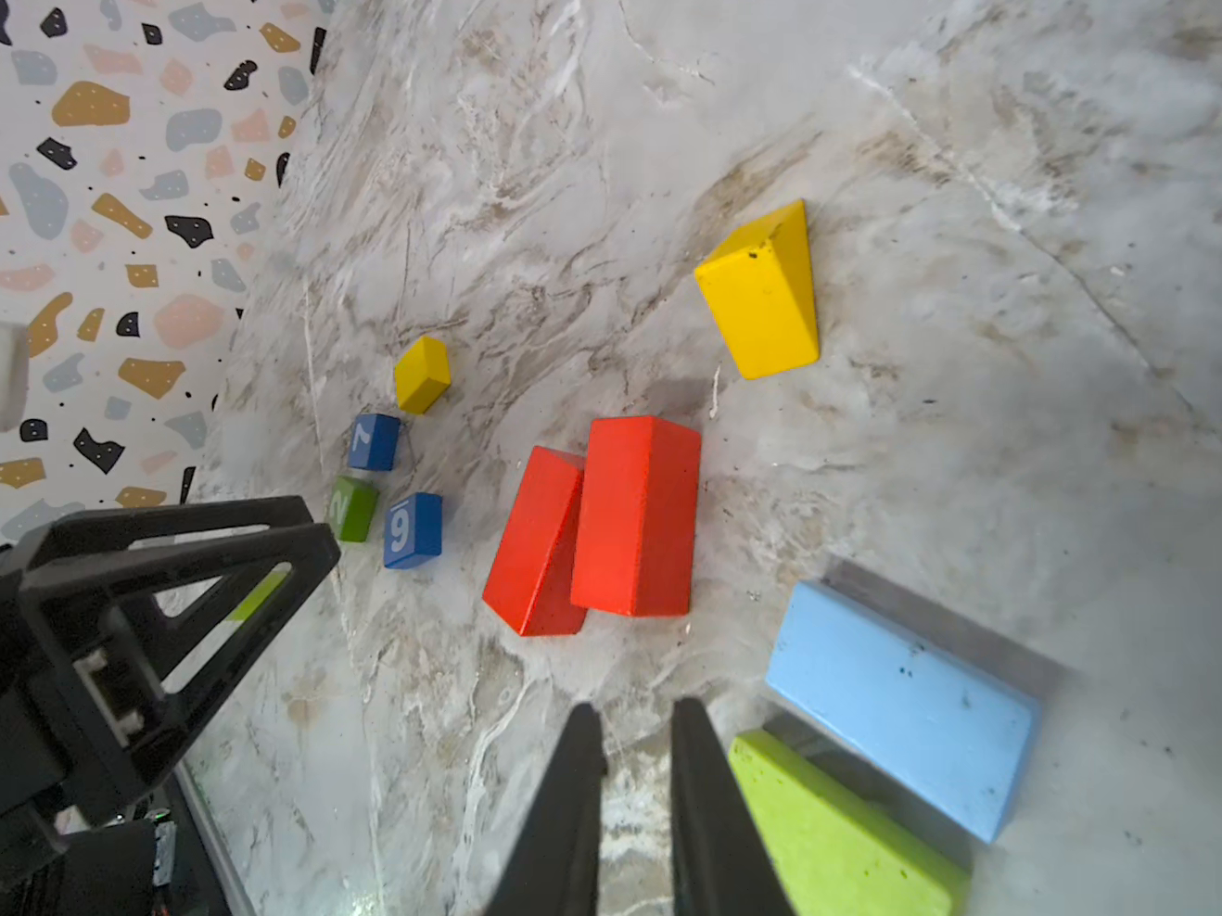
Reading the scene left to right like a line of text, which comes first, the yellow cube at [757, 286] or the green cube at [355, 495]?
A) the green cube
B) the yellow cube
A
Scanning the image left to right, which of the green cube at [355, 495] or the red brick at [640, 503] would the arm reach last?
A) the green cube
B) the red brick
B
